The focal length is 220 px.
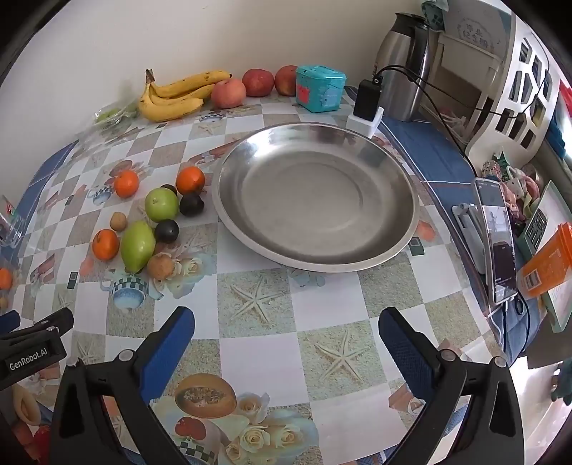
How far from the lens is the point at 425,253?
0.21m

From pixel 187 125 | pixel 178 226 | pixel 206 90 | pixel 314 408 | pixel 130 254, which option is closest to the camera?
pixel 314 408

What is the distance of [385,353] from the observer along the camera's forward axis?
0.16 meters

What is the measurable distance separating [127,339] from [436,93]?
852 millimetres

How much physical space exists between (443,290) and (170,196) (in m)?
0.31

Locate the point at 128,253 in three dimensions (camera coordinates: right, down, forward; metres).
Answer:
(-0.157, 0.007, 0.179)

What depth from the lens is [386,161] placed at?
0.26m

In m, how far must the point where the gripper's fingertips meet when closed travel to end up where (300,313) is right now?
0.06

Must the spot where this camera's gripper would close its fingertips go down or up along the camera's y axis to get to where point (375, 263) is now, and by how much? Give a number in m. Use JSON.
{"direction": "up", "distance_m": 0.022}

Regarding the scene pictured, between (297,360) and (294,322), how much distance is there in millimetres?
34

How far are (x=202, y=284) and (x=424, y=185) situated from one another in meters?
0.33

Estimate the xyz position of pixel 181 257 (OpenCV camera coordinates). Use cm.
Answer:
(-10.7, 1.2, 20.8)

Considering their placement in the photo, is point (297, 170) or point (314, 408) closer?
point (314, 408)

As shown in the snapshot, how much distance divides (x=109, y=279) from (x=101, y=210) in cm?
13.3

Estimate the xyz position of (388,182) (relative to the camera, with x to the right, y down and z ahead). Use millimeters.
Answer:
(135, -84, 255)

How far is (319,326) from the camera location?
0.18m

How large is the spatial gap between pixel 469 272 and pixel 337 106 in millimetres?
380

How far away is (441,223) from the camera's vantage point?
0.24 m

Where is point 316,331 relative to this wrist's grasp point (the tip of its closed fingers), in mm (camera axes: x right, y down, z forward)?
(26, 36, 46)

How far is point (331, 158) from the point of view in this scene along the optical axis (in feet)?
0.95

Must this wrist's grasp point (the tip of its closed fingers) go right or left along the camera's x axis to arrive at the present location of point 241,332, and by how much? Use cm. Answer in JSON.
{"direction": "left", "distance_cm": 3.8}

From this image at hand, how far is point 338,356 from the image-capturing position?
16.3cm

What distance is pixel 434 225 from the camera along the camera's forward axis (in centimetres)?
23.5

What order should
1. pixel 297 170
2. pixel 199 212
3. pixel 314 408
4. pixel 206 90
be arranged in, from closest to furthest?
pixel 314 408 → pixel 199 212 → pixel 297 170 → pixel 206 90

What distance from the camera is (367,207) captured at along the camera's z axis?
0.25 meters

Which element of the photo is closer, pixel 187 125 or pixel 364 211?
pixel 364 211

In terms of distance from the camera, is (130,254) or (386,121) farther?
(386,121)
